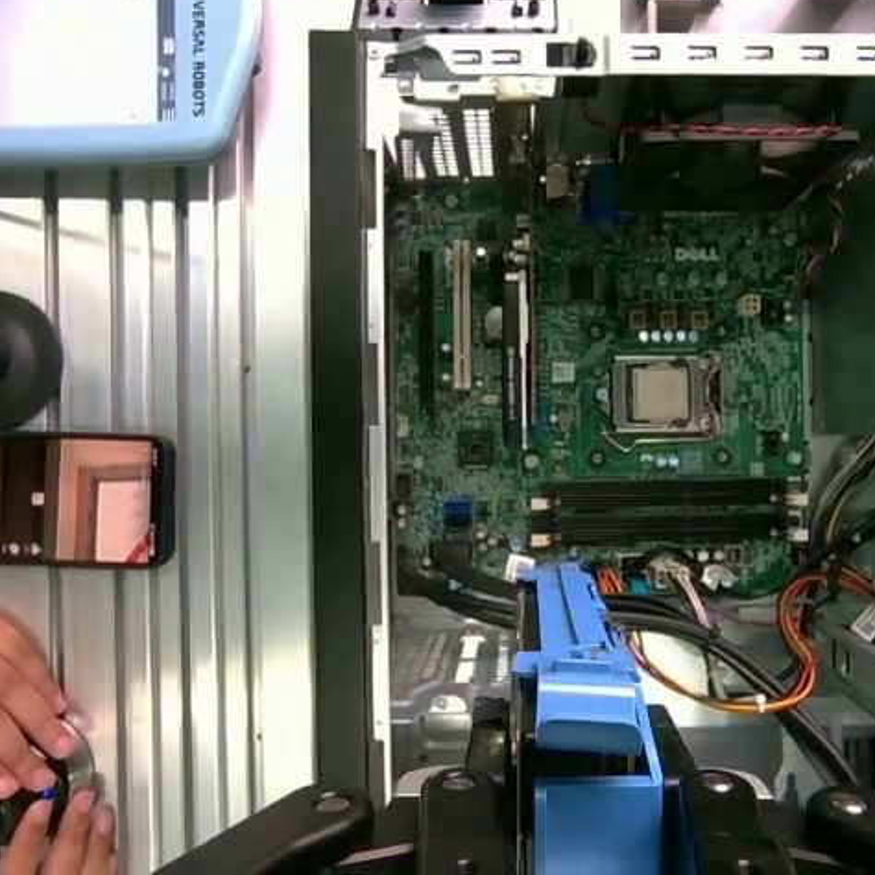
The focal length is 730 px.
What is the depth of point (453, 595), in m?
0.371
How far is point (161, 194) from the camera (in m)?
0.443
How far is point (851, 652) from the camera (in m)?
0.369
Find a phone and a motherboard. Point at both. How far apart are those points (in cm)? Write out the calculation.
Phone: at (28, 497), depth ≈ 42.7 cm
Motherboard: at (599, 399), depth ≈ 42.8 cm
Gap across the image ≈ 34.1 cm
Depth gap = 42.8 - 42.7 = 0.1 cm
Distance = √(gap across the image² + depth gap²) = √(34.1² + 0.1²) = 34.1 cm
